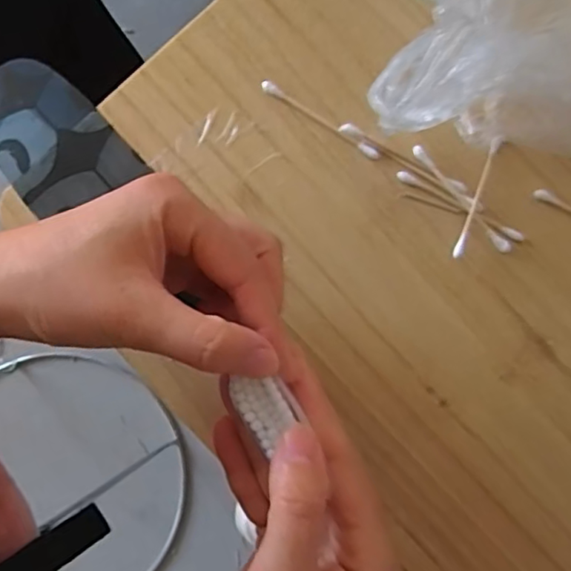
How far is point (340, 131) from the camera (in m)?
0.310
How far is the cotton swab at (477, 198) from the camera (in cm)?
30.5
